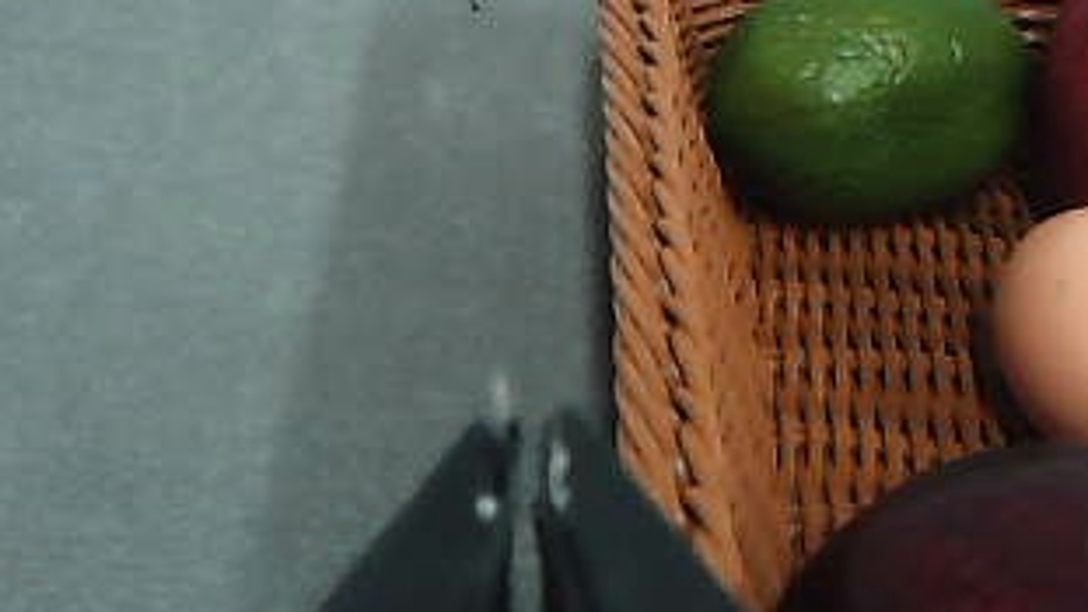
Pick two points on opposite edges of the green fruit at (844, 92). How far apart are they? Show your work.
True span ≈ 7.1 cm
Edges: (708, 92), (1023, 92)
Span in pixels = 1023 − 708 = 315 px
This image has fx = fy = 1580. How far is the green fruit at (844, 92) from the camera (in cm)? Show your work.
Distance = focal length × true span / span in pixels = 1580 × 7.1 / 315 = 35.6 cm
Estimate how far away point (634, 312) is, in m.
0.249
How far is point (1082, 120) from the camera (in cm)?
34.9
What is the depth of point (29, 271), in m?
0.348
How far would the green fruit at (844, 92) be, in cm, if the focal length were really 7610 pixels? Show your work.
Distance = focal length × true span / span in pixels = 7610 × 7.1 / 315 = 171.5 cm
